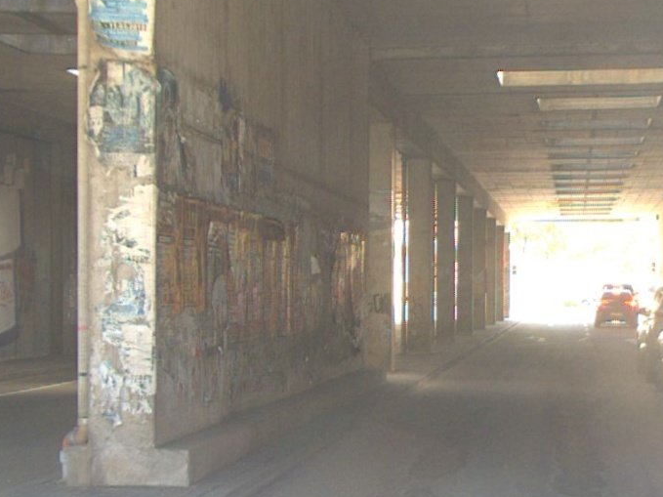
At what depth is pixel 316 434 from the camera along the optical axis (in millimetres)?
16040

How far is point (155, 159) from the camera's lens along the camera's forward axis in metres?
11.9

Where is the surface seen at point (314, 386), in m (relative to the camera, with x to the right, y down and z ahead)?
(-0.19, 1.57, 18.93)

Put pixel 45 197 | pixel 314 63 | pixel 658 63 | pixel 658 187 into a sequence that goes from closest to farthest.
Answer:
1. pixel 314 63
2. pixel 658 63
3. pixel 45 197
4. pixel 658 187

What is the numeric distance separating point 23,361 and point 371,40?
12.7 meters

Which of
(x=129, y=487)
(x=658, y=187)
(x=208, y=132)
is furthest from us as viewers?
(x=658, y=187)

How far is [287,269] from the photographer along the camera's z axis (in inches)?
672

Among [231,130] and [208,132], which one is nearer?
[208,132]

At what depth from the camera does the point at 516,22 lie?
22.1 m

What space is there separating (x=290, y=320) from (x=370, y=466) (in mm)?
3389

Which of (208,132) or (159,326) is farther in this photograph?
(208,132)

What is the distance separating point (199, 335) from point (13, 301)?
21048 millimetres

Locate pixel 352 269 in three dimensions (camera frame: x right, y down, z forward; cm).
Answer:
(29, 28, 2217)

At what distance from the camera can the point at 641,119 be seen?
114ft

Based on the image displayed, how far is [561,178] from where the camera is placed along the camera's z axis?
50054 mm

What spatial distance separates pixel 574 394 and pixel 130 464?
12932 millimetres

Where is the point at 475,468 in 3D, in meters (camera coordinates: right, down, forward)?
(1.29, 1.89, 14.15)

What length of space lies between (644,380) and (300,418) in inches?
501

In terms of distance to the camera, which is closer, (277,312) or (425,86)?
(277,312)

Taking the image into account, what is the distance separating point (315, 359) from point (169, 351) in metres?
6.94

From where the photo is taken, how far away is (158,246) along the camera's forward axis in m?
11.9

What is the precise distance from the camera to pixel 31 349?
34.5 meters

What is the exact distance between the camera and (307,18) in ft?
60.4
